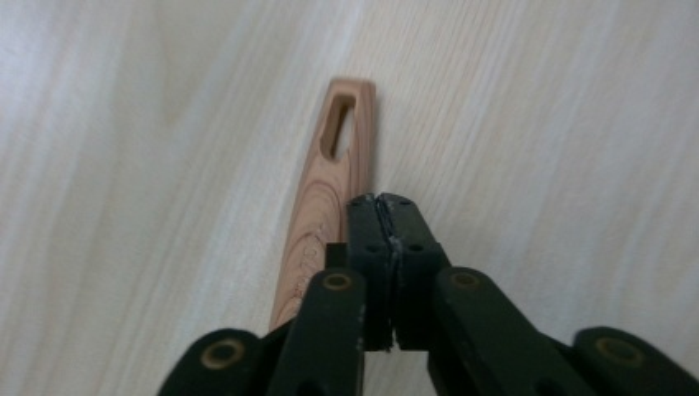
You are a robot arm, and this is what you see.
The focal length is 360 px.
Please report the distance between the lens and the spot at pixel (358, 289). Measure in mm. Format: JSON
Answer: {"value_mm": 68}
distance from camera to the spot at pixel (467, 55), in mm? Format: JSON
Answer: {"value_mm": 122}
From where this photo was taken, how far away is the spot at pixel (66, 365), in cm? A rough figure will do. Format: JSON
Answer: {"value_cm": 13}
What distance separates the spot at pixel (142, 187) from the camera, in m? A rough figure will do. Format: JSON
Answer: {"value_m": 0.13}
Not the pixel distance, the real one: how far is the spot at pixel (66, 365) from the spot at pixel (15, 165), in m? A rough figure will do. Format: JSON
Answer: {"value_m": 0.08}
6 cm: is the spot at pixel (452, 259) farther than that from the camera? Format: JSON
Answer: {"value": true}
